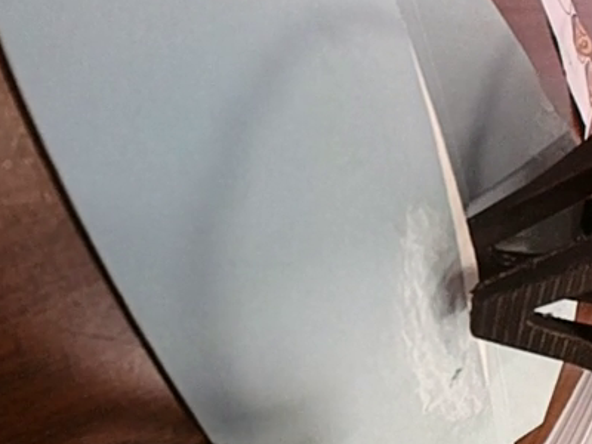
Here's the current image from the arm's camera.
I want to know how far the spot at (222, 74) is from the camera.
8.9 centimetres.
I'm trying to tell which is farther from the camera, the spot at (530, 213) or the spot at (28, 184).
The spot at (530, 213).
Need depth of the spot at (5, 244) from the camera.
6.4 centimetres.
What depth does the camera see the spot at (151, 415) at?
8.1 centimetres.
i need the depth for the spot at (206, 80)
8.6 centimetres.
